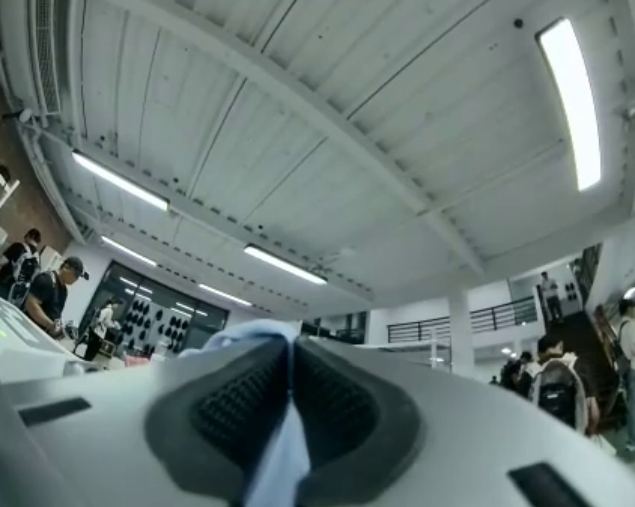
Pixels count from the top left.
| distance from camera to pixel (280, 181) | 2.08 meters |
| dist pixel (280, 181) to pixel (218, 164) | 0.64 meters |
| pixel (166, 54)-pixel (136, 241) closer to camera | pixel (166, 54) |
